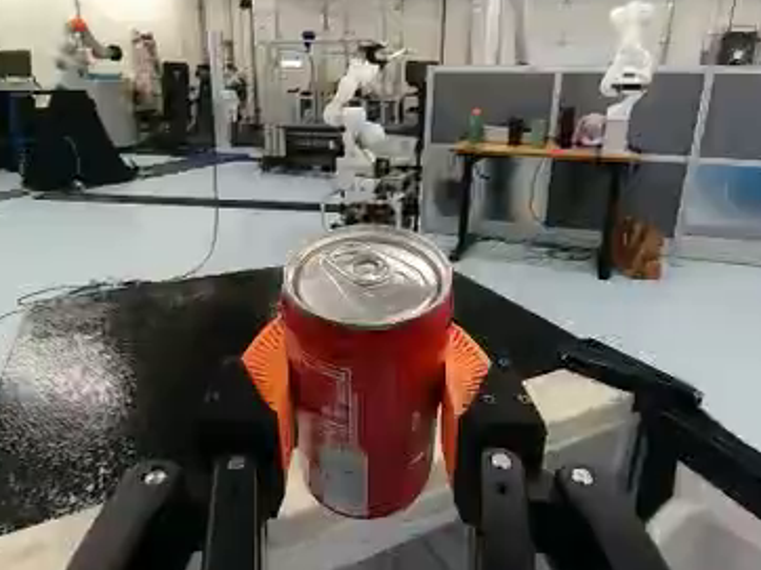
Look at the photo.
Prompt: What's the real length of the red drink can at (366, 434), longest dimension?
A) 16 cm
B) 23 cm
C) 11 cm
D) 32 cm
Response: C)

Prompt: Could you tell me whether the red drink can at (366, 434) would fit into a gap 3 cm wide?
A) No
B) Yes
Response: A)

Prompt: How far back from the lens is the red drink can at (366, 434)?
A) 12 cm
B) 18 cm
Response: B)

